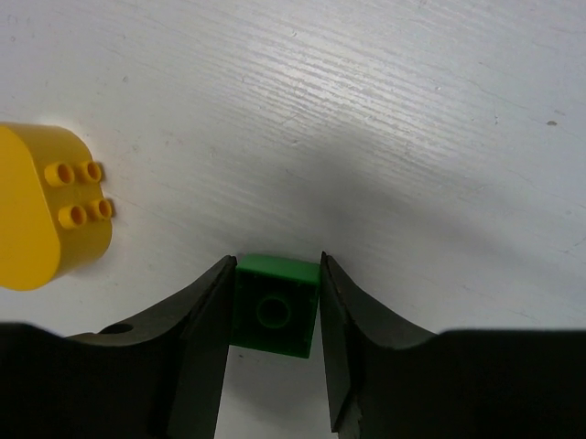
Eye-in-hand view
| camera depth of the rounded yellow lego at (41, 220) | 4.9 inches |
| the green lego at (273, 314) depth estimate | 5.5 inches |
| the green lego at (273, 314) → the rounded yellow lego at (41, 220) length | 3.5 inches |
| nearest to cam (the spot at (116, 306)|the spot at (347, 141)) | The spot at (347, 141) |
